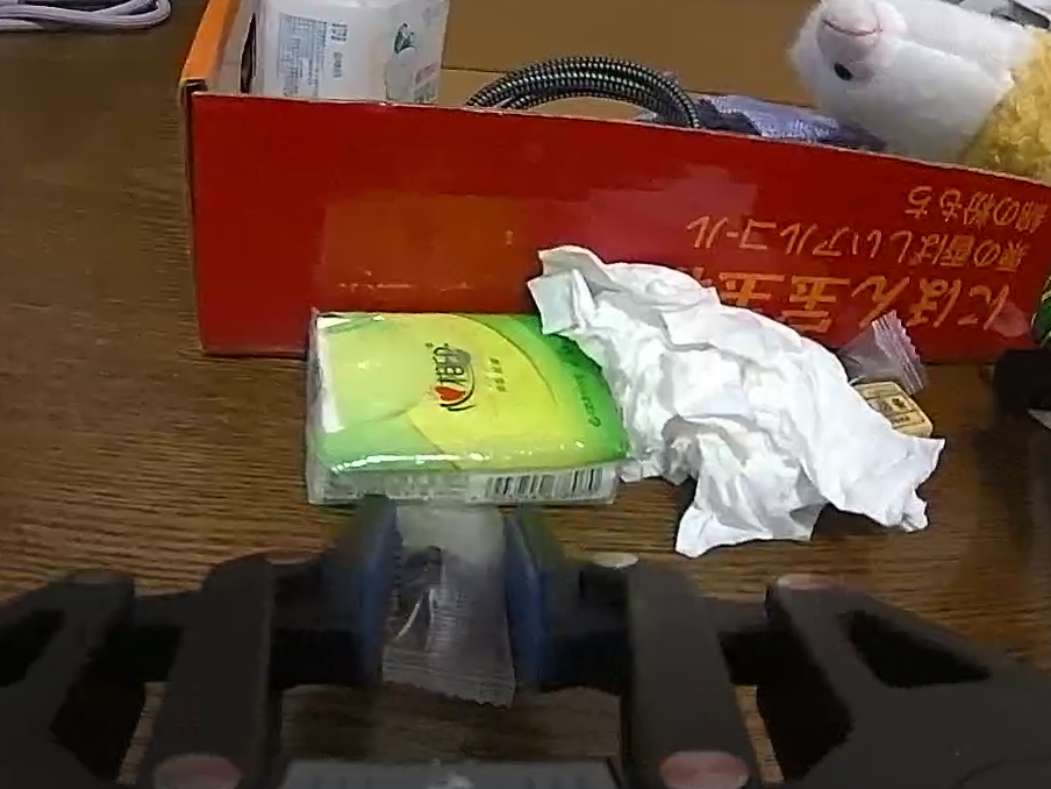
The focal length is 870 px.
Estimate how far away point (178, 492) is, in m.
0.18
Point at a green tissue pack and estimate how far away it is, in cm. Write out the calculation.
Pixel: (421, 403)
Edges: (310, 408), (616, 408)
Apparent span = 616 - 310 = 306 px
True span ≈ 6.5 cm
Distance = focal length · true span / apparent span = 870 · 6.5 / 306 = 18.5 cm
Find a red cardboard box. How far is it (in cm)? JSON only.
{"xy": [317, 204], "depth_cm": 18.9}
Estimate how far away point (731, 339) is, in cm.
19.0
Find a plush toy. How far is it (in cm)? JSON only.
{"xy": [944, 83], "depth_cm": 24.0}
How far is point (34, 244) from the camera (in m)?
0.24
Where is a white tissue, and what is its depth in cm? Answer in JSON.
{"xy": [724, 398], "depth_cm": 18.2}
